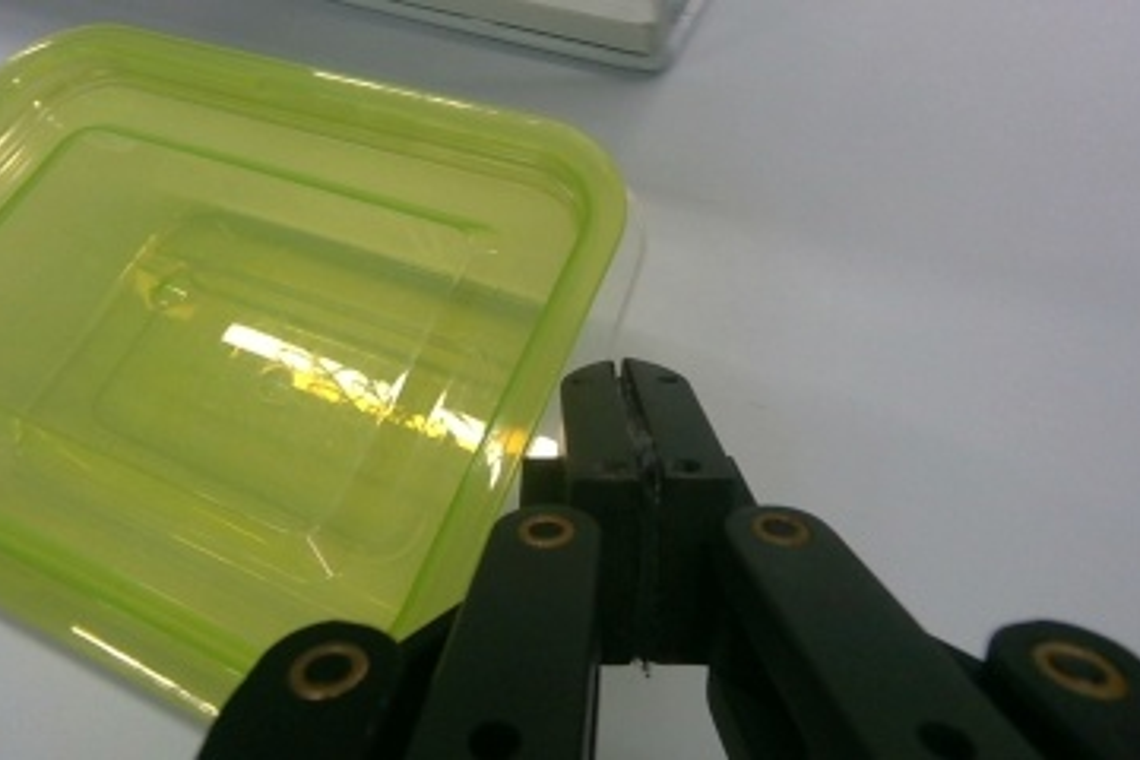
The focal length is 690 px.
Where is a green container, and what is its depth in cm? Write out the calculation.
Position in the image: (251, 261)
Endpoints: (61, 640), (317, 71)
Apparent size = √((317 − 61)² + (640 − 71)²) = 624 px
True size ≈ 16.8 cm
Depth = focal length × true size / apparent size = 690 × 16.8 / 624 = 18.6 cm
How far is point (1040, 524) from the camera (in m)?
0.14
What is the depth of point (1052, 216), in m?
0.17
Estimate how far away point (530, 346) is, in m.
0.17
